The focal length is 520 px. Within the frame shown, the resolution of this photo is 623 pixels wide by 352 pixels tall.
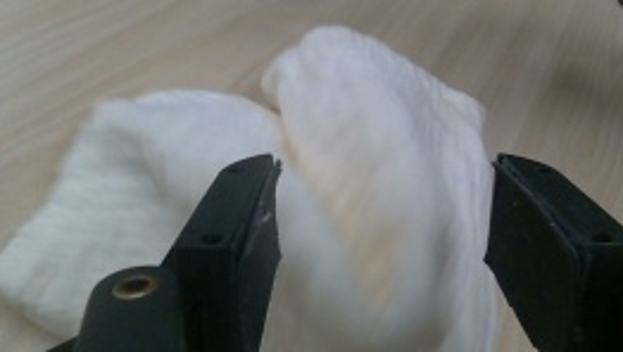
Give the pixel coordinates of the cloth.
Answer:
(391, 172)

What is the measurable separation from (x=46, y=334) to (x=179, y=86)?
11.4 cm

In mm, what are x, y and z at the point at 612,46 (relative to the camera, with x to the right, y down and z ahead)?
(214, -92, 353)

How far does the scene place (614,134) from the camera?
0.284m

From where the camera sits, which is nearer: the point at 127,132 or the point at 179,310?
the point at 179,310

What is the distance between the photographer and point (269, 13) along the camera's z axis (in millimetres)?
277

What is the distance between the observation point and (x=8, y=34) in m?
0.223

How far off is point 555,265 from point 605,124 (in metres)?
0.256

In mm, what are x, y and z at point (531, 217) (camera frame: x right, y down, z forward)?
(35, 7, 80)

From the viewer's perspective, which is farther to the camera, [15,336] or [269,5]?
[269,5]

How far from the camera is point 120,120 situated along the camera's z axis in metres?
0.194

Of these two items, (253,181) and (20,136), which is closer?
(253,181)

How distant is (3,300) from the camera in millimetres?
156

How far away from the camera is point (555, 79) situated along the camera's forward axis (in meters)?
0.305

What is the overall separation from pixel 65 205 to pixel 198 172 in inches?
1.87

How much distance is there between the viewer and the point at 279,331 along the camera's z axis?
149 mm

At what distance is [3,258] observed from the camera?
0.162 metres

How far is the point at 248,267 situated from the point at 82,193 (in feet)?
0.411
